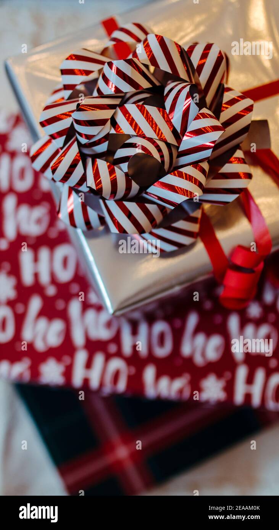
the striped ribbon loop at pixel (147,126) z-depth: 26.3 centimetres.
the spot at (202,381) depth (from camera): 36.2 centimetres.
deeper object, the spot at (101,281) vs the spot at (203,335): The spot at (203,335).
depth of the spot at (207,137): 25.8 centimetres.
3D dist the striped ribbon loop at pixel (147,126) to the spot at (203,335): 14.4 centimetres.
